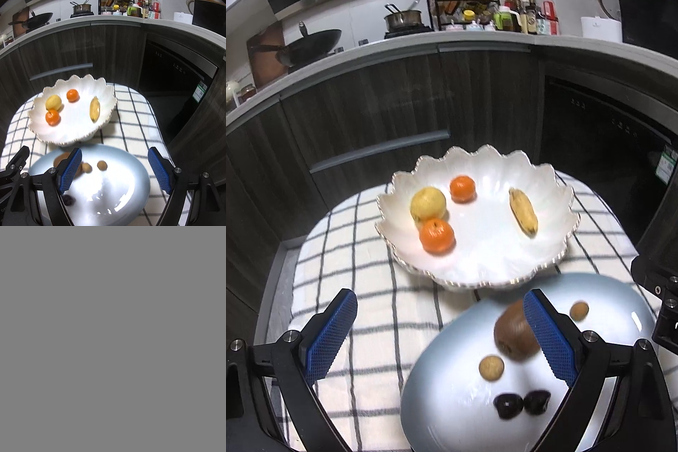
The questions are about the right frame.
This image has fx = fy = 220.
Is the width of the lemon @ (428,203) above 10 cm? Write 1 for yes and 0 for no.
0

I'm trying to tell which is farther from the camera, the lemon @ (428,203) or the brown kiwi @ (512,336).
lemon

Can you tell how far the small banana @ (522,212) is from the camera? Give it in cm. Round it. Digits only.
31

